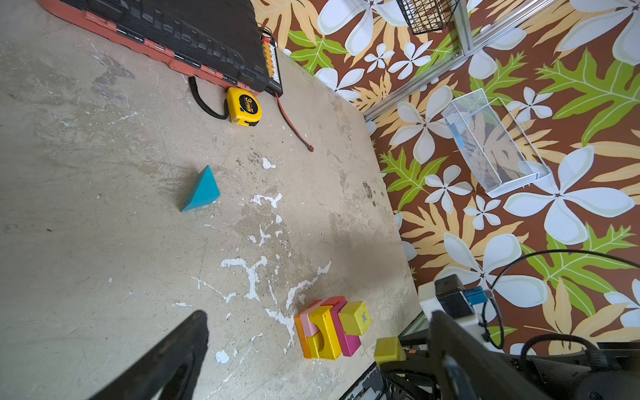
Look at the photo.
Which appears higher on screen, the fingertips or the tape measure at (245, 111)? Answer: the tape measure at (245, 111)
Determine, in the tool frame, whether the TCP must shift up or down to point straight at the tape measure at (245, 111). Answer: up
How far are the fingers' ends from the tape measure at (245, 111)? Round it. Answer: around 35cm
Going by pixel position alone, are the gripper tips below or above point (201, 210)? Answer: below
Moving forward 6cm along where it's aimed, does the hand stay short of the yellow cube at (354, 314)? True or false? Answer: true
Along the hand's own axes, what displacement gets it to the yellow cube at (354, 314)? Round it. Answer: right by 5cm, down by 17cm and forward by 14cm
